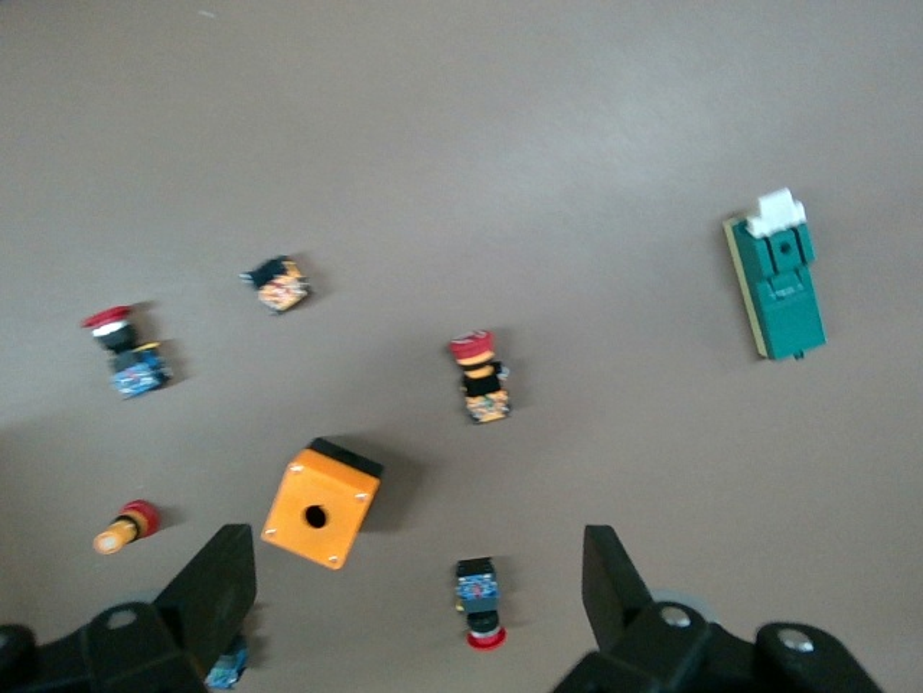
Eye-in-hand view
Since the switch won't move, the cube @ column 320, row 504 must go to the right in the image to meet it.
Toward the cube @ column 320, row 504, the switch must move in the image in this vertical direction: down.
